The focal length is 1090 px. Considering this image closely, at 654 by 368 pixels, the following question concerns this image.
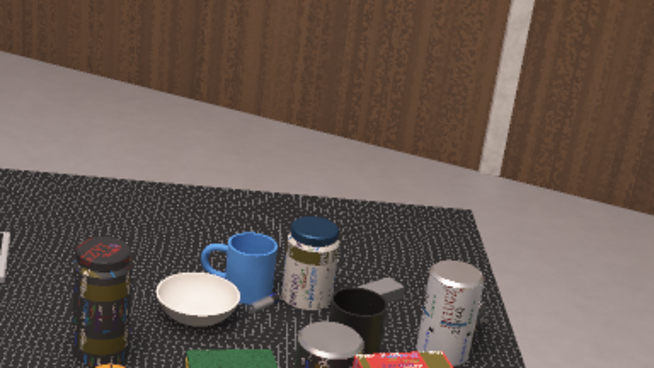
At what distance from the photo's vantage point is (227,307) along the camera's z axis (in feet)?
4.76

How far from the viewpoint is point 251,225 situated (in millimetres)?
1705

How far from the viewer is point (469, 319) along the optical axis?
1388mm

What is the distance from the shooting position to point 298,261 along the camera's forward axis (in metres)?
1.46

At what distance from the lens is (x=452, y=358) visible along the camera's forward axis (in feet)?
4.61

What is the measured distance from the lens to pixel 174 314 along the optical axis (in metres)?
1.39

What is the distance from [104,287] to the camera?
1.26 m

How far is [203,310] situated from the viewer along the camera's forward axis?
1453 mm

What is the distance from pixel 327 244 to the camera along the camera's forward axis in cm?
145.4
